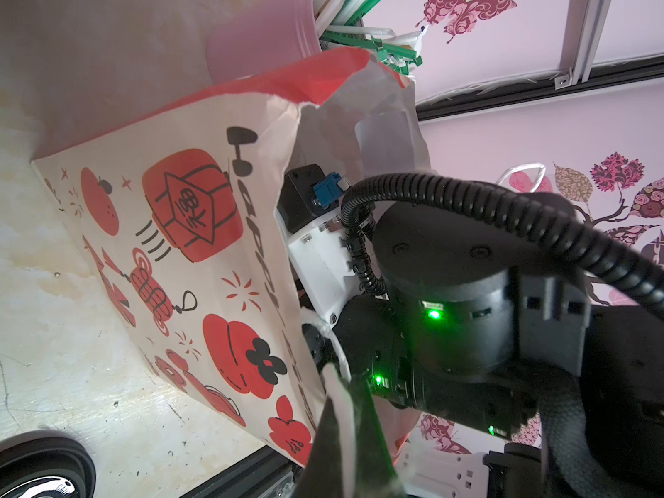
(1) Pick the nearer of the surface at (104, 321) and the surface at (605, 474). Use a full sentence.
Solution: In the depth comparison of the surface at (104, 321) and the surface at (605, 474), the closer one is the surface at (605, 474).
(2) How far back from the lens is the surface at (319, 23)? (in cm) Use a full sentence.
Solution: In this image, the depth of the surface at (319, 23) is roughly 23.6cm.
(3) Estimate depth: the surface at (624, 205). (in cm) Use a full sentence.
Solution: From where the picture was taken, the surface at (624, 205) is about 56.7cm away.
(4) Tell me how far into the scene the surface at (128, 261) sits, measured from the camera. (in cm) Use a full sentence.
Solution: Seen from the camera, the surface at (128, 261) lies at a depth of 17.4cm.
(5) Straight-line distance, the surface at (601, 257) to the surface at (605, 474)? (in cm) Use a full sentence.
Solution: The 3D distance between the surface at (601, 257) and the surface at (605, 474) comes to 8.1cm.
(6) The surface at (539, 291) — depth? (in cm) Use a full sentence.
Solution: Along the camera's viewing axis, the surface at (539, 291) is 8.3cm out.
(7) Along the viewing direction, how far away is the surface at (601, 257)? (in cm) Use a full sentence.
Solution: The photo places the surface at (601, 257) at a depth of 6.8cm.
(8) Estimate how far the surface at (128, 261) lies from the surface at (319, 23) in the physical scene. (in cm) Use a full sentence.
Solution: The direct distance between the surface at (319, 23) and the surface at (128, 261) works out to 22.9cm.
